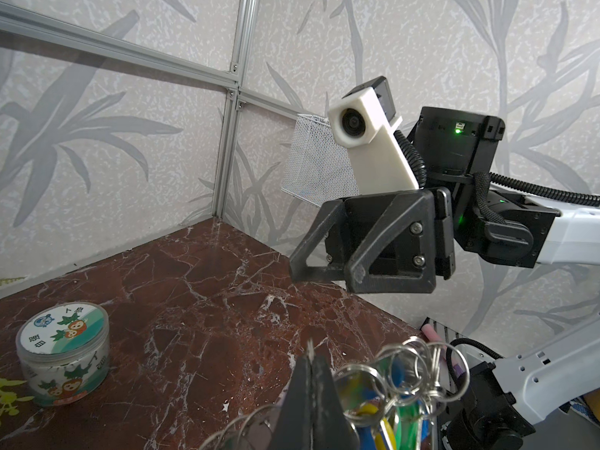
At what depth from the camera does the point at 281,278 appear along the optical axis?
2.218 feet

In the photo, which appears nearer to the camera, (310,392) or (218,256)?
(310,392)

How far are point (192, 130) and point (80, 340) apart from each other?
0.522 meters

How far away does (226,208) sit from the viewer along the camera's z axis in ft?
2.953

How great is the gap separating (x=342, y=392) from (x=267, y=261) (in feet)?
2.014

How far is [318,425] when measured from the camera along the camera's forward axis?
0.064 m

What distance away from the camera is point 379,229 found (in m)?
0.158

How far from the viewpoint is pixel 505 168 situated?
0.536 metres

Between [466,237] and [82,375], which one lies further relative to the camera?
[82,375]

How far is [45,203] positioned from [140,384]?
351 mm

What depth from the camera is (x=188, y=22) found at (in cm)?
57.0

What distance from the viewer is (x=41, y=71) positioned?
41.1cm

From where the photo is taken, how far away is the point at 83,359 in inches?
12.99

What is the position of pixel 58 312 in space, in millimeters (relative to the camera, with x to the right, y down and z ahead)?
(-314, 106, 350)

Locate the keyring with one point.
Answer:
(402, 378)

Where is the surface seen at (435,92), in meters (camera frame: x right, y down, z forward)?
(0.302, -0.277, 0.558)

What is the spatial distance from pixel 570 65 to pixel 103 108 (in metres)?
0.879

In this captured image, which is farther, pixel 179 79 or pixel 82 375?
pixel 179 79
